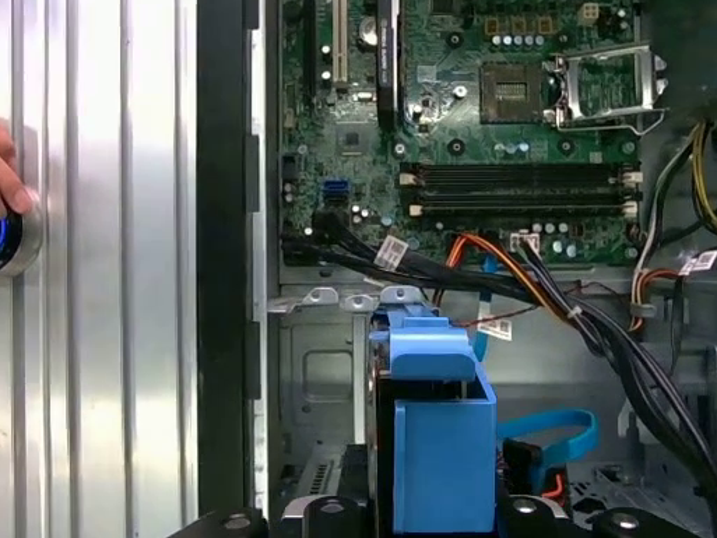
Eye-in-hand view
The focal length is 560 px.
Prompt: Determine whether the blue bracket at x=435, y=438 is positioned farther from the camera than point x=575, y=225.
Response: Nope

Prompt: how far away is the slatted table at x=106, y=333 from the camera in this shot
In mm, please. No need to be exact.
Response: 406 millimeters

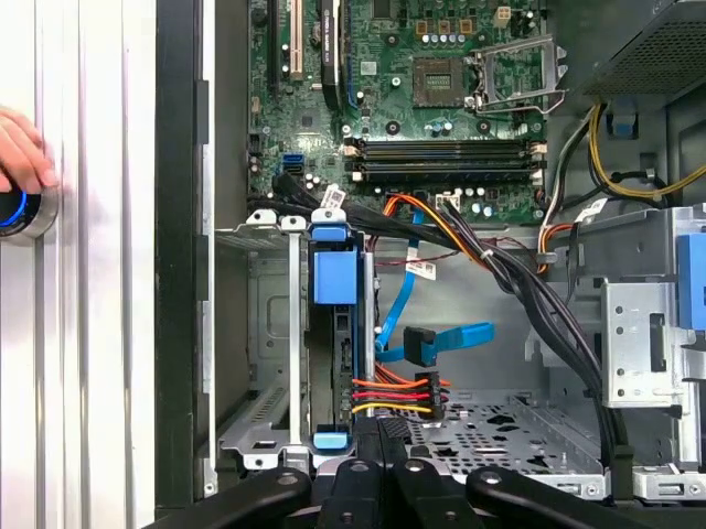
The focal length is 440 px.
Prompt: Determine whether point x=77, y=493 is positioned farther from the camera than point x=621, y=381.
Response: Yep

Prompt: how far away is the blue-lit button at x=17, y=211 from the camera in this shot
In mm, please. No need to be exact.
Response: 359 millimeters

